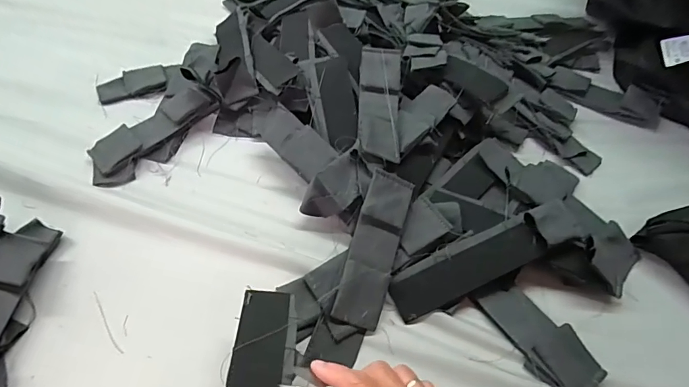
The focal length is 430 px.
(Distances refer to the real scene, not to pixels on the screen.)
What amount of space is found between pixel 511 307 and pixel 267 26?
49.9 centimetres

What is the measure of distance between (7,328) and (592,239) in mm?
542

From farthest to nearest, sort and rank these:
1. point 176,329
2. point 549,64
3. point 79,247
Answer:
point 549,64 > point 79,247 > point 176,329

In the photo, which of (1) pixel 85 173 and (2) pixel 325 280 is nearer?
(2) pixel 325 280

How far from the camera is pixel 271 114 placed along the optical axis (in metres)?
0.503

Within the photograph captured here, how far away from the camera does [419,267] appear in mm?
419

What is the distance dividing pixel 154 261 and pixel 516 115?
0.468 meters

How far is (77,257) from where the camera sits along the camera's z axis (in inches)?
16.76

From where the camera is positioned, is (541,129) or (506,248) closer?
(506,248)

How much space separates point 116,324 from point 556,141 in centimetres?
52.9

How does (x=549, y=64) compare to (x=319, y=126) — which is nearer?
(x=319, y=126)

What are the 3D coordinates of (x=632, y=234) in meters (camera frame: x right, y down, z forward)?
(0.313, 0.045, 0.466)

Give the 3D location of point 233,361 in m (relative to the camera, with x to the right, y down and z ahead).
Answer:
(-0.082, 0.124, 0.319)

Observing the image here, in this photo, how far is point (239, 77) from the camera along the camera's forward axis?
1.746 ft

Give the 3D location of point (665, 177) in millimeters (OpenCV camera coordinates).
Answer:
(407, -20, 544)

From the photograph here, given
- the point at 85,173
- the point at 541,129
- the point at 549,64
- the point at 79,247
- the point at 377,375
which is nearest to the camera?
the point at 377,375

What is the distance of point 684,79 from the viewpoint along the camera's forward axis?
21.96 inches

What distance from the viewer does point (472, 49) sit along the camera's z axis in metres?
0.604

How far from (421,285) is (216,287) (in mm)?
198

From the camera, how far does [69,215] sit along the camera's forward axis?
1.468ft

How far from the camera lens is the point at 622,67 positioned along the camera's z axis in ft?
2.082

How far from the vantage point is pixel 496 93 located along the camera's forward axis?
50.0 centimetres

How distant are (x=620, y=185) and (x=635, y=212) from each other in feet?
0.153
